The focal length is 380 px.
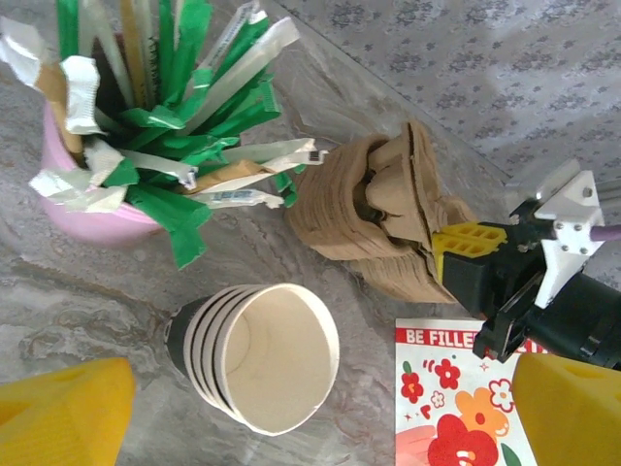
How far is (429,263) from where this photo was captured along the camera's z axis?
389 millimetres

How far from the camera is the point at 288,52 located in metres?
0.48

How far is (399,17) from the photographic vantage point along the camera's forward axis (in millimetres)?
497

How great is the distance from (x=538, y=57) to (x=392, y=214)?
37.8 centimetres

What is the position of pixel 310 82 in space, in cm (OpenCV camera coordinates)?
(-0.6, -19.7, 49.5)

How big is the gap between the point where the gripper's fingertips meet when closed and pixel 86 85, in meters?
0.13

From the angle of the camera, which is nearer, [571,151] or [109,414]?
[109,414]

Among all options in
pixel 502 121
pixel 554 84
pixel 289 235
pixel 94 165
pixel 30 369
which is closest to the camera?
pixel 94 165

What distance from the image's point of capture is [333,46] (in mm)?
537

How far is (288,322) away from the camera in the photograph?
290 millimetres

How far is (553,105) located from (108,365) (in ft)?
2.33

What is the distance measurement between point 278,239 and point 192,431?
0.681 feet

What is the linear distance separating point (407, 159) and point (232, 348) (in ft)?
0.71

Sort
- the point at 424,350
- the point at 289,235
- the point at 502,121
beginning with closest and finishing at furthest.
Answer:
1. the point at 289,235
2. the point at 424,350
3. the point at 502,121

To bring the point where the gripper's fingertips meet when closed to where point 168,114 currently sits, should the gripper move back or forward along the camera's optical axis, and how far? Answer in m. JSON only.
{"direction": "forward", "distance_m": 0.060}

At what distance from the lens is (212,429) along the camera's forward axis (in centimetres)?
35.7

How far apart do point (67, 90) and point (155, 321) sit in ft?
0.80

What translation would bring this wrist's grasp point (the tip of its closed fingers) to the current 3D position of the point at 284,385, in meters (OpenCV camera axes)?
(-0.023, 0.074, 0.179)

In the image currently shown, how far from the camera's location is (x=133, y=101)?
218 millimetres

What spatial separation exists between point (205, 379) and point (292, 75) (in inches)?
14.93

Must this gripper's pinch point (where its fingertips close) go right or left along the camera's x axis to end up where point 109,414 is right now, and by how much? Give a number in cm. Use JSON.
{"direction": "left", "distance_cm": 4.8}

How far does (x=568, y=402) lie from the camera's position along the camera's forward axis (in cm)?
7.4

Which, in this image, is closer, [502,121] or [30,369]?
[30,369]

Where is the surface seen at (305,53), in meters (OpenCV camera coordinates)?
(-0.013, -0.235, 0.497)

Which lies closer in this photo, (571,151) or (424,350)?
(424,350)

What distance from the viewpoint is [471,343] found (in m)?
0.43

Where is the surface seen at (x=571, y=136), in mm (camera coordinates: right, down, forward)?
(451, -171, 665)
